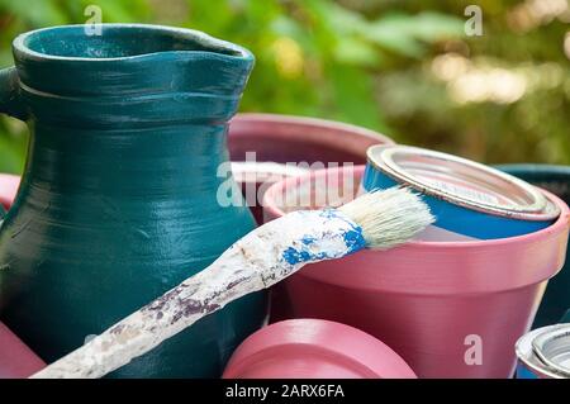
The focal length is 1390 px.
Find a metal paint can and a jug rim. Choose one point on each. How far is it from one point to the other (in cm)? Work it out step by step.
Metal paint can: pixel (461, 193), depth ≈ 70.5 cm
Jug rim: pixel (152, 28), depth ≈ 69.0 cm
Difference across the image ≈ 17.5 cm
Depth difference = 70.5 − 69.0 = 1.5 cm
Distance = √(difference across the image² + depth difference²) = √(17.5² + 1.5²) = 17.6 cm
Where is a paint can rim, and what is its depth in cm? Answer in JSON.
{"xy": [470, 172], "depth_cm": 75.3}
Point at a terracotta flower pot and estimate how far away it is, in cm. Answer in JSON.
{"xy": [314, 355], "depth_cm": 62.0}
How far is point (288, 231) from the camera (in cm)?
64.0
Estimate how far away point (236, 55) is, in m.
0.648
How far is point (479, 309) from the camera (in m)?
0.671
